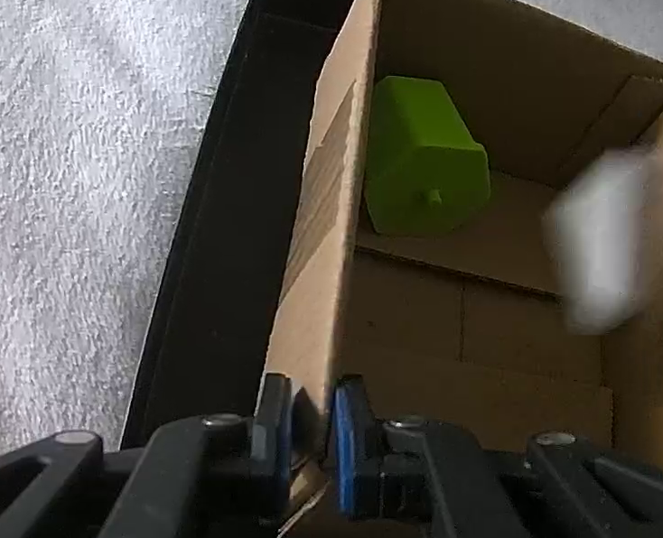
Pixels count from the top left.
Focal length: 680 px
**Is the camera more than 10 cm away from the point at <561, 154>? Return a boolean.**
True

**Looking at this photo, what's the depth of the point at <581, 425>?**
Approx. 26.3 cm.

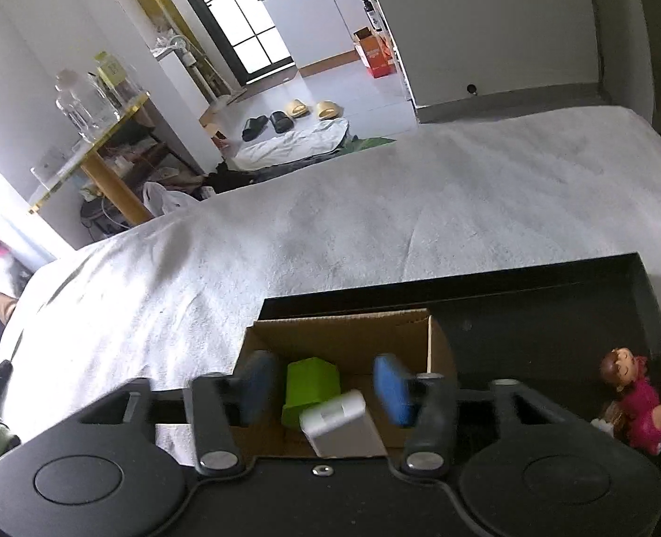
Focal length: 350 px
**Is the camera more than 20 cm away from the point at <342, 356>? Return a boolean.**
True

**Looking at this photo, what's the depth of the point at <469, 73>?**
Approx. 120.2 cm.

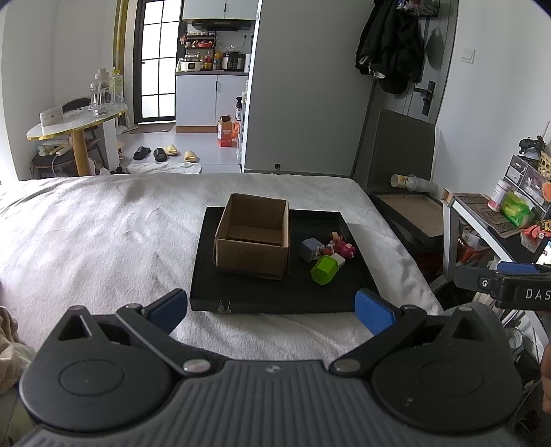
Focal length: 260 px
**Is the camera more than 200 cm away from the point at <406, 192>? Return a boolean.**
False

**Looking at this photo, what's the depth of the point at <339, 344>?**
Approx. 46.0 cm.

